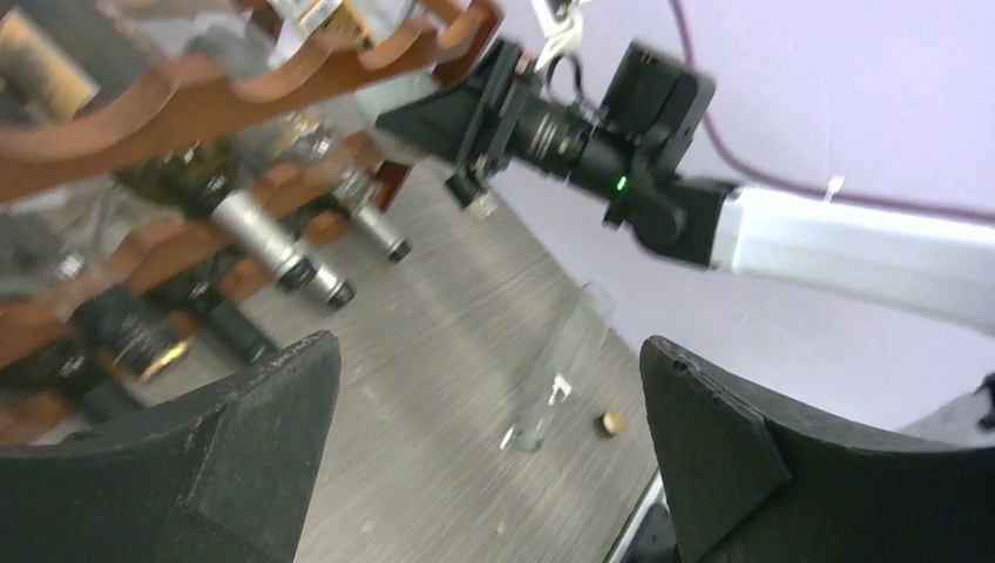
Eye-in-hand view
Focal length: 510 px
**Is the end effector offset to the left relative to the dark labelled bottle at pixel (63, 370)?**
no

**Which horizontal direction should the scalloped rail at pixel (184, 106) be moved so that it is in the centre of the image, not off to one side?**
right

